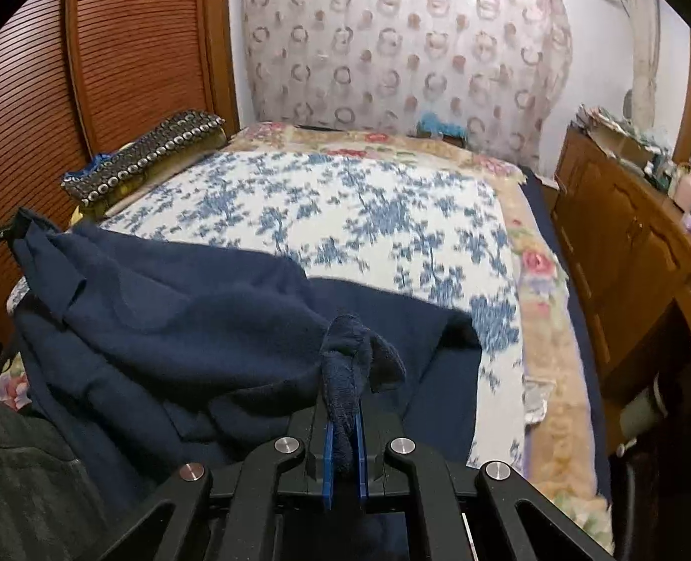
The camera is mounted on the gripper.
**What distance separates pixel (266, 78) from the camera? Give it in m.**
1.926

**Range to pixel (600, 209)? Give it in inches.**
43.2

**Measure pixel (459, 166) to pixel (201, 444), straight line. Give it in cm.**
128.9

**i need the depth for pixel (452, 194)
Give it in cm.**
35.2

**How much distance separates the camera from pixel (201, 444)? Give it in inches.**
4.6

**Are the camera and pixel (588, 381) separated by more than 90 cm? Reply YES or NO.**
NO

